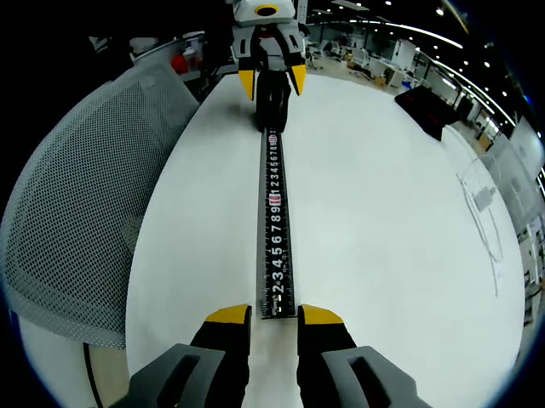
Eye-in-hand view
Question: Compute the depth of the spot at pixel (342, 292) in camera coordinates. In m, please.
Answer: 0.138

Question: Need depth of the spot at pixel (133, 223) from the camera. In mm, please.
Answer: 170

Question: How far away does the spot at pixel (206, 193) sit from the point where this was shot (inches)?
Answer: 7.3

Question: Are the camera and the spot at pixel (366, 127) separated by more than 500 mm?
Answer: No.

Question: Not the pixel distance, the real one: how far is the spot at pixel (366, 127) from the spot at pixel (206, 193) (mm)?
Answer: 297

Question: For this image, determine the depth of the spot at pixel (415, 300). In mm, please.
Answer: 130

